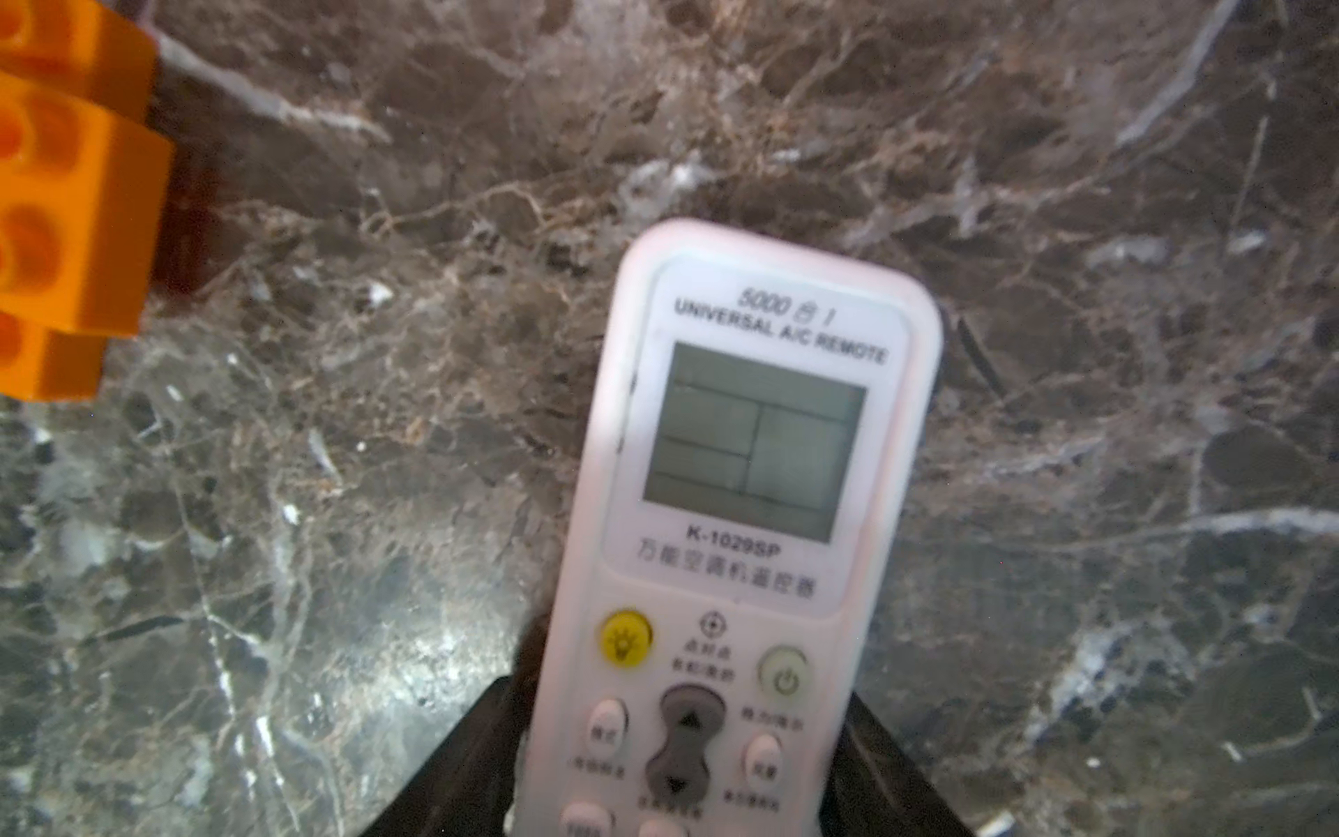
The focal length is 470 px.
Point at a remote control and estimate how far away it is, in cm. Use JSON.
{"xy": [769, 361], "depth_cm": 7.0}
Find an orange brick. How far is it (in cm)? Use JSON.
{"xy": [109, 68], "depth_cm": 7.7}
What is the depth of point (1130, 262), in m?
0.089
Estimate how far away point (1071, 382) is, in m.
0.091
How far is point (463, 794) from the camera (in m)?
0.067
